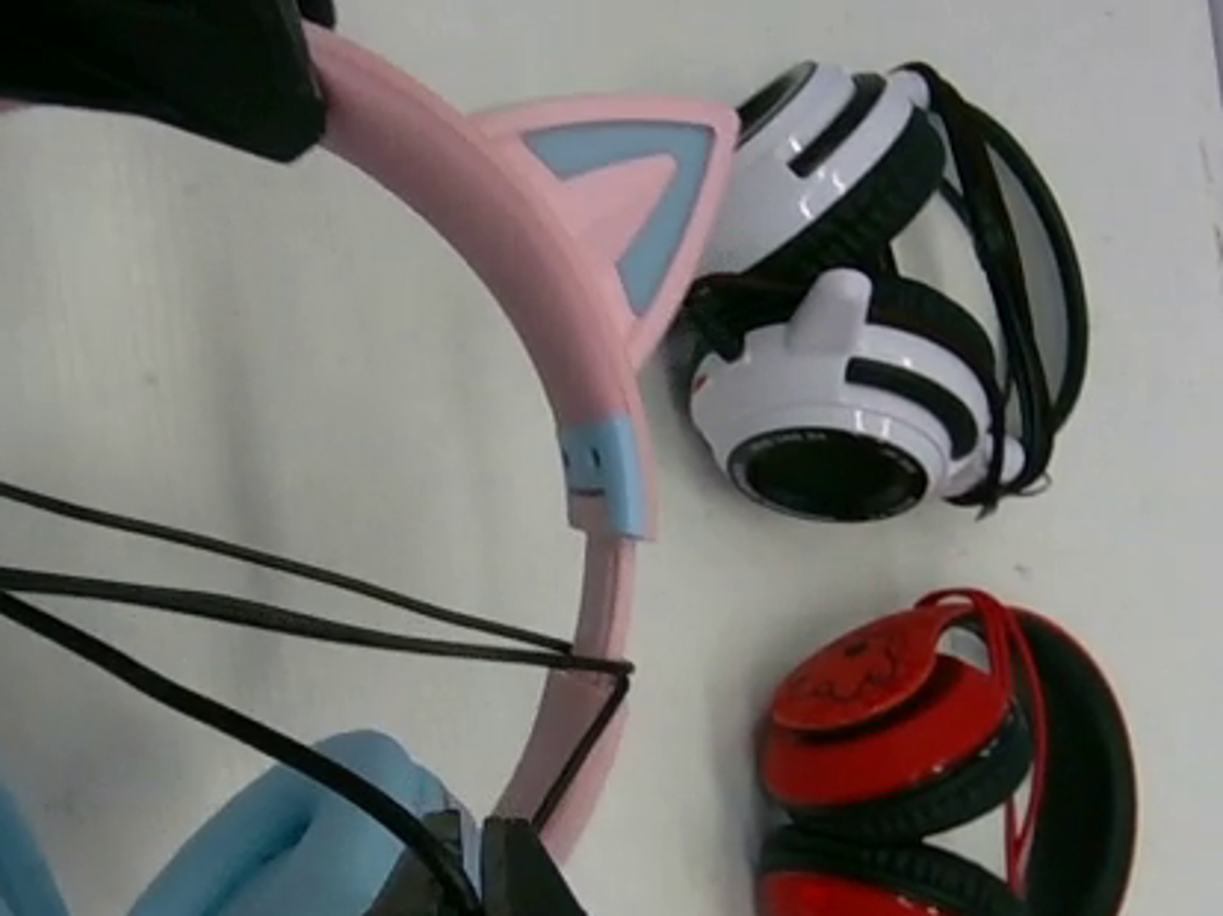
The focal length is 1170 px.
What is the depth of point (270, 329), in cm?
36.7
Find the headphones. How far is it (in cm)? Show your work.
Pixel: (852, 394)
Opposite edges: (880, 75), (880, 515)
Apparent size = 515 − 75 = 440 px
True size ≈ 13.9 cm
Distance = focal length × true size ÷ apparent size = 1170 × 13.9 ÷ 440 = 37.0 cm
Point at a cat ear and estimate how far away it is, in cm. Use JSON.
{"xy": [633, 169], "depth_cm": 20.7}
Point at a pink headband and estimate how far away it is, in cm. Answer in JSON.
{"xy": [574, 202], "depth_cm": 20.3}
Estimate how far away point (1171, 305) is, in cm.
53.9
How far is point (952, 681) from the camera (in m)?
0.384
